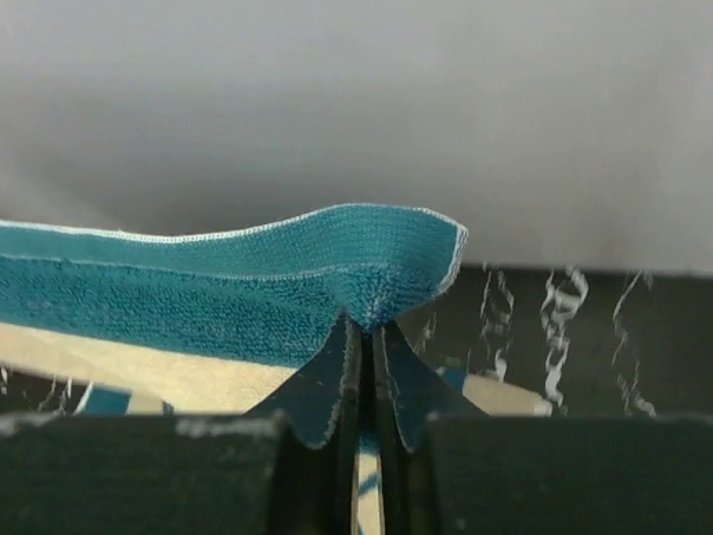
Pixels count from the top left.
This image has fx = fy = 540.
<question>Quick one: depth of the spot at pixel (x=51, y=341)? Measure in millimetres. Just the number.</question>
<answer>192</answer>
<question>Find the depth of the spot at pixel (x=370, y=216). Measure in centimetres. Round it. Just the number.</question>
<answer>13</answer>
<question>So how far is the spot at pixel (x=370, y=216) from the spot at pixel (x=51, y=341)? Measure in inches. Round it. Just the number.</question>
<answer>5</answer>
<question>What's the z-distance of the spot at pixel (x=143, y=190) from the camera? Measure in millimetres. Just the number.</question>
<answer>399</answer>
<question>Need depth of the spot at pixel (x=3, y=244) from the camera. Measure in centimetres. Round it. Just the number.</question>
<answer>18</answer>
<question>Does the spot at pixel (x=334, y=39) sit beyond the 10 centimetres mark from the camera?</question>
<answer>yep</answer>
